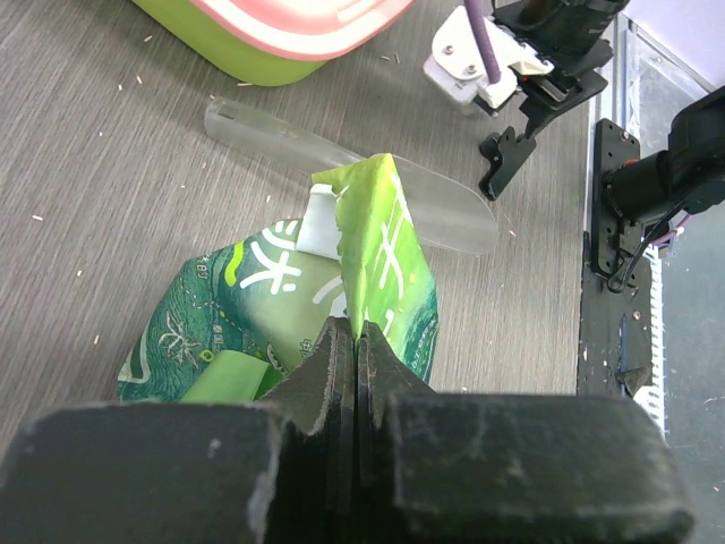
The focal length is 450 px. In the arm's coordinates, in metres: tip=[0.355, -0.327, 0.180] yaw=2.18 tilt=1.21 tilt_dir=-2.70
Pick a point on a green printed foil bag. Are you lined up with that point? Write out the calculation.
Green printed foil bag: pixel (284, 299)
Going straight down, the gripper lands at: (254, 368)
Gap right in the image ≈ -0.019 m, ignoring height (the point only appears right of the landing spot because of the viewpoint)
Gap up in the image ≈ 0.013 m
Image right, in the arm's axes = (cos(yaw), sin(yaw)) = (cos(2.18), sin(2.18)) = (-0.572, 0.820)
Image up, in the arm's axes = (-sin(yaw), cos(yaw)) = (-0.820, -0.572)
Move = gap right * image right + gap up * image up = -0.019 * (-0.572, 0.820) + 0.013 * (-0.820, -0.572) = (0.000, -0.023) m
Target = tip + move = (0.355, -0.327) + (0.000, -0.023) = (0.355, -0.350) m
Length of the move = sqrt(0.000^2 + (-0.023)^2) = 0.023 m
Lined up (within 0.02 m)? 0.023 >= 0.02, so no
